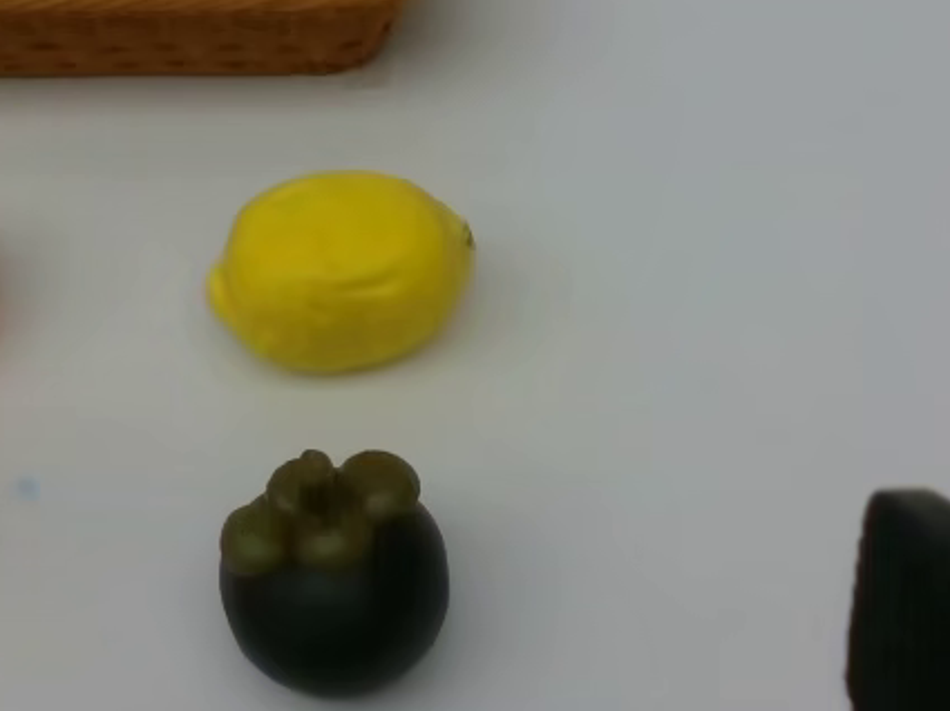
Question: Looking at this photo, what's the depth of the mangosteen? In meters, please.
Answer: The depth is 0.356m.

Question: What's the minimum gripper opening that fits around the mangosteen? In meters, please.
Answer: About 0.061m.

